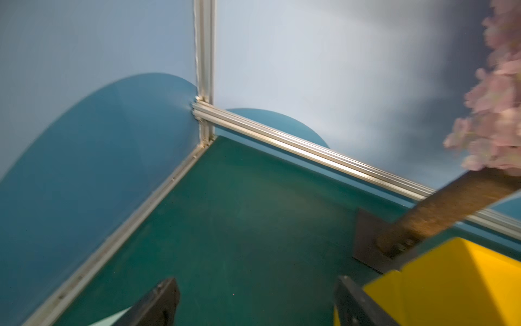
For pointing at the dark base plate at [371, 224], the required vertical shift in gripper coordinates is down.
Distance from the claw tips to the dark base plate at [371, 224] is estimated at 421 mm.
